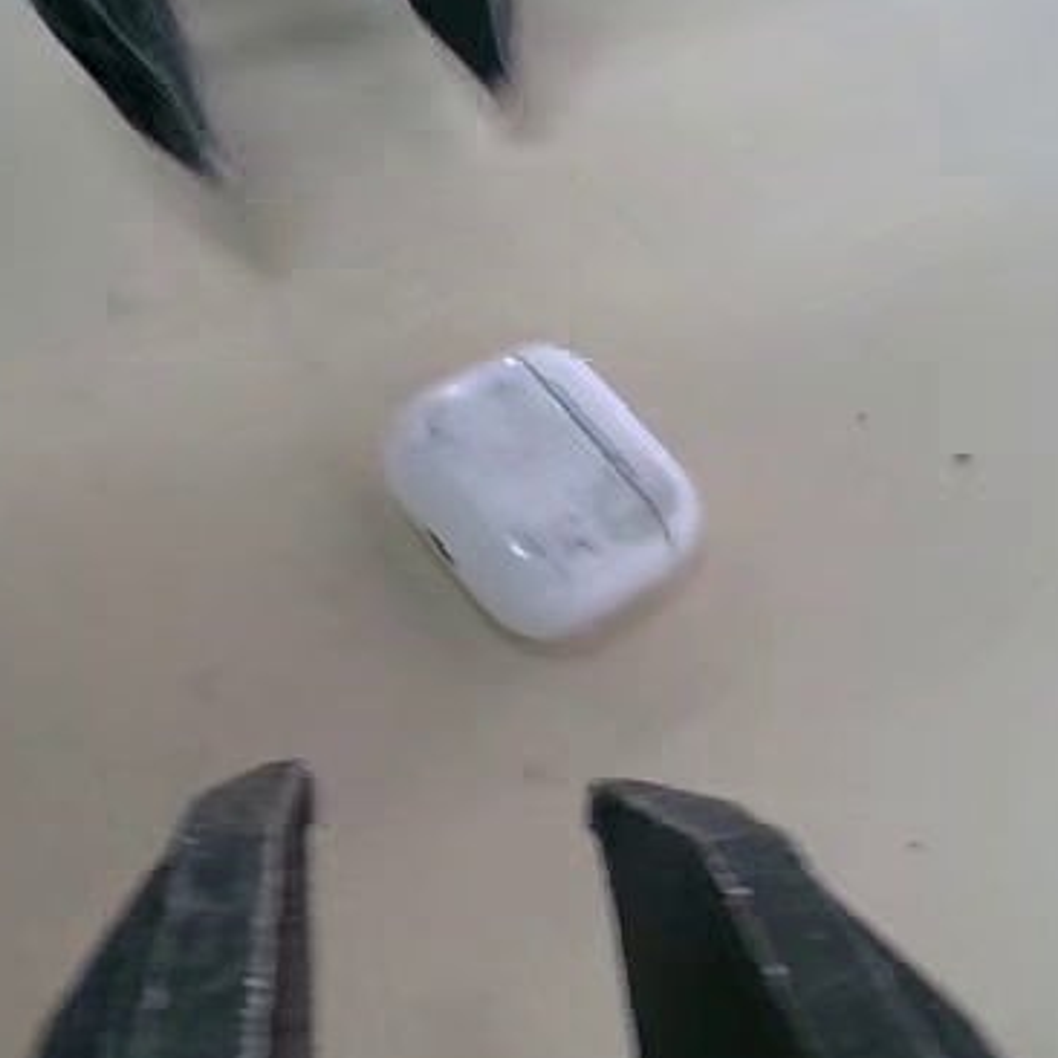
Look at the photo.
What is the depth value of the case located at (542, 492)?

19.9 centimeters

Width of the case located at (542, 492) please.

4.5 centimeters

